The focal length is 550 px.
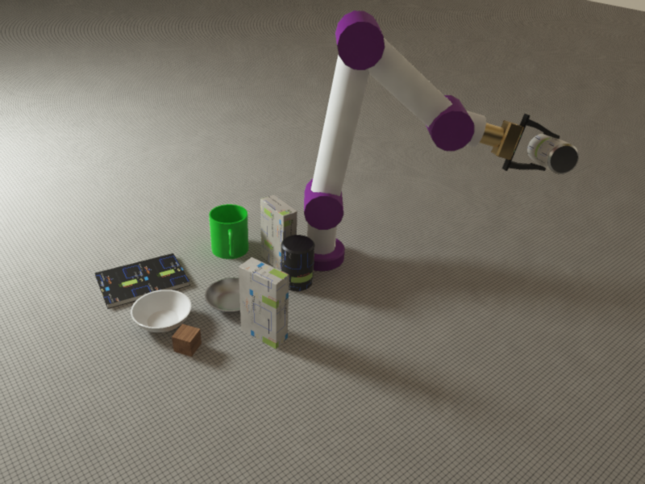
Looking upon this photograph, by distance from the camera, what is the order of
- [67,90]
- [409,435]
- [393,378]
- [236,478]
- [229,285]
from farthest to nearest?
[67,90], [229,285], [393,378], [409,435], [236,478]

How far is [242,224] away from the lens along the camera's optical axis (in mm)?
1303

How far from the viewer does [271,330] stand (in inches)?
42.28

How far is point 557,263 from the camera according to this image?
4.572 ft

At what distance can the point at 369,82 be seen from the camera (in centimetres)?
253.3

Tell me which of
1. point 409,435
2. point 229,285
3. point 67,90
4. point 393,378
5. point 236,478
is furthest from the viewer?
point 67,90

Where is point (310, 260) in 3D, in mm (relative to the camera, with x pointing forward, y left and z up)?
(1210, 27, -40)

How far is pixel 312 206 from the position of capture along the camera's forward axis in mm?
1224

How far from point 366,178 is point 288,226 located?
0.566m

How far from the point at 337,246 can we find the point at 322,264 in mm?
72

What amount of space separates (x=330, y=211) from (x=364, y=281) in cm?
18.7

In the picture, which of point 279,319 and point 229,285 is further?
point 229,285

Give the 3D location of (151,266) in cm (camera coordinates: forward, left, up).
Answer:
(127.7, 39.4, -5.7)

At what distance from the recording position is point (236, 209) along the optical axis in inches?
53.50

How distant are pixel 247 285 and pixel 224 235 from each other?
0.279 metres

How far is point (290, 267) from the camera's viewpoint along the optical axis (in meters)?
1.209

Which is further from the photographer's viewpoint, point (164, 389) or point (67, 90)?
point (67, 90)

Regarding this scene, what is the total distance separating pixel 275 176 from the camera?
5.618 feet

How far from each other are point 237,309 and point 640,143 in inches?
67.97

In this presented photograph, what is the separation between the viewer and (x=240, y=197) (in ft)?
5.224

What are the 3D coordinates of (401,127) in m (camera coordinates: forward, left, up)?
(2.096, -0.301, 0.433)

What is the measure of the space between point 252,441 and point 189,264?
522 millimetres

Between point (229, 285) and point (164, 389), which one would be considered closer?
point (164, 389)
